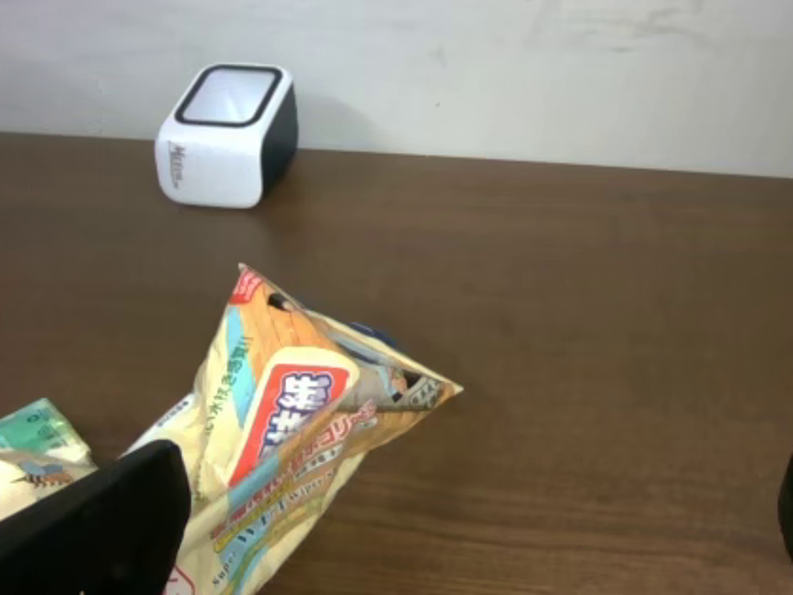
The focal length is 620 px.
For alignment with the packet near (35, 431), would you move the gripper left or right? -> Left
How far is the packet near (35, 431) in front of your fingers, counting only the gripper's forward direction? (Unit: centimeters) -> About 13.9 cm
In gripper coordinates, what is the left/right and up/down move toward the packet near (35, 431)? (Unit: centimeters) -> Left by 19.9 cm and down by 11.3 cm
